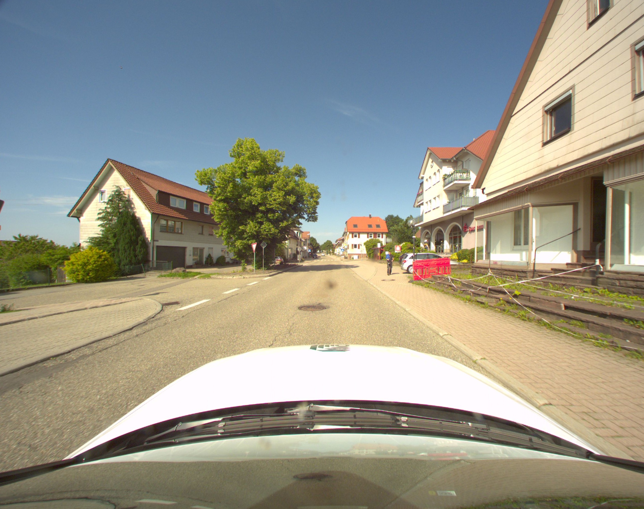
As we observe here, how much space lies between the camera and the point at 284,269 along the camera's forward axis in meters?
24.8

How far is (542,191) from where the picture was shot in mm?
7560

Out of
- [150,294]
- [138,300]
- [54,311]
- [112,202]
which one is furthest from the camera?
[112,202]

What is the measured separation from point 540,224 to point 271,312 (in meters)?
9.56

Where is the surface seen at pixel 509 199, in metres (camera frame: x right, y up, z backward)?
(6.51, 1.88, -8.56)

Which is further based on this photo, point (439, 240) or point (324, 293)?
point (439, 240)

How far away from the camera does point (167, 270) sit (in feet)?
83.4

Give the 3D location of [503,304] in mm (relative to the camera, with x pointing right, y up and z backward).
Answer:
(4432, -1271, -6053)

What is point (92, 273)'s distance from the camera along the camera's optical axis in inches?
636

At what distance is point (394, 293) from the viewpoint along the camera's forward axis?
9302 mm

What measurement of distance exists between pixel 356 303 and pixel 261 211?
15186mm

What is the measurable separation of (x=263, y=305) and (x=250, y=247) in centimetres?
1495

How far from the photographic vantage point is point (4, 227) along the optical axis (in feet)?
23.3

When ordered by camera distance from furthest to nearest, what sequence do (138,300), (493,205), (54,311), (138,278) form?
(138,278) → (493,205) → (138,300) → (54,311)

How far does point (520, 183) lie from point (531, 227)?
107 inches

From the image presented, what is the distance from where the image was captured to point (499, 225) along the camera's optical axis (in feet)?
34.9

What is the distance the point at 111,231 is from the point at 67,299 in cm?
1484

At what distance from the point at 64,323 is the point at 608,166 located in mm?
13185

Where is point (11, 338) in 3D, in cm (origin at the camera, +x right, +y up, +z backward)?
(-597, -160, -457)

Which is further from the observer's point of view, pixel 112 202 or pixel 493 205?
pixel 112 202

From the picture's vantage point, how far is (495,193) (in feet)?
35.6

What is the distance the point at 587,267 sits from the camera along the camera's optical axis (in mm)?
5861

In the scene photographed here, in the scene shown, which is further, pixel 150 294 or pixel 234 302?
pixel 150 294
